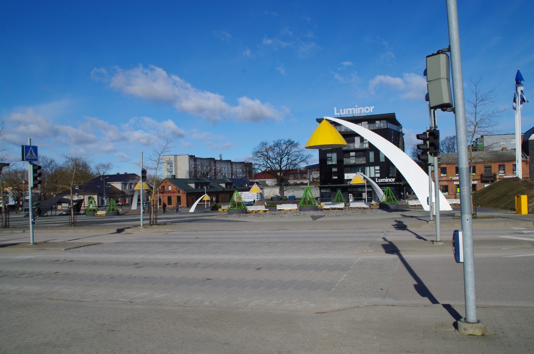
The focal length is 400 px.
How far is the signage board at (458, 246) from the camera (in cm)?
488.0
